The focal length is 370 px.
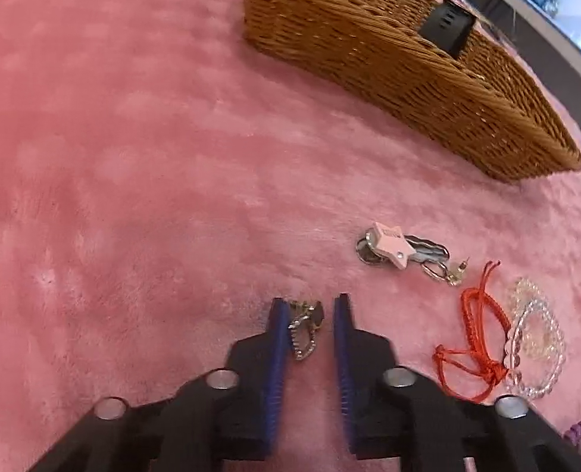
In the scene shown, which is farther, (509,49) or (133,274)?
(509,49)

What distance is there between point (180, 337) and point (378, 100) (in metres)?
0.191

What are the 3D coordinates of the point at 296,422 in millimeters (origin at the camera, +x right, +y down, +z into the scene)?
(1, 59, 105)

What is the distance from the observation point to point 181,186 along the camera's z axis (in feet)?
0.435

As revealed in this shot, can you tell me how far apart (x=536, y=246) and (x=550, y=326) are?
6.7cm

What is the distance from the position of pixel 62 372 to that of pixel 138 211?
0.060m

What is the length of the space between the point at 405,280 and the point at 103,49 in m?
0.186

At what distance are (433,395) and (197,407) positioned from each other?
5.2cm

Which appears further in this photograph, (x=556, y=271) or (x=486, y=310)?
(x=556, y=271)

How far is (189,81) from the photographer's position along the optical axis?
164 millimetres

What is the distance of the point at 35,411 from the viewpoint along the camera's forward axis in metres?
0.074

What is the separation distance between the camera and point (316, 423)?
107mm

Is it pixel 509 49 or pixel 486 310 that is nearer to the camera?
pixel 486 310

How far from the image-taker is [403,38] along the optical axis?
0.163 metres

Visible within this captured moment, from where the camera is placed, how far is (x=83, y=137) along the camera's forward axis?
123 millimetres

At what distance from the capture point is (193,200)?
0.132 meters

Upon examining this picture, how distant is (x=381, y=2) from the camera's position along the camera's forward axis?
28.8cm

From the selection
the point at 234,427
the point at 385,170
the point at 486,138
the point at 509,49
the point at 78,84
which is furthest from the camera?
the point at 509,49

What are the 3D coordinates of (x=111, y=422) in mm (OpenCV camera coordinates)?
(-39, 40, 65)

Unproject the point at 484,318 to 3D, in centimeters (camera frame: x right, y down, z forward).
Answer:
(9.7, 4.3, 16.4)

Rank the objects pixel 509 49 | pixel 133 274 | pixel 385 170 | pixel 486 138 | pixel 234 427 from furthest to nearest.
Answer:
1. pixel 509 49
2. pixel 486 138
3. pixel 385 170
4. pixel 133 274
5. pixel 234 427

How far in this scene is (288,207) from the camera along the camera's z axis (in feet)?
0.490

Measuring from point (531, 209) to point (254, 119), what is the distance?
23.5cm
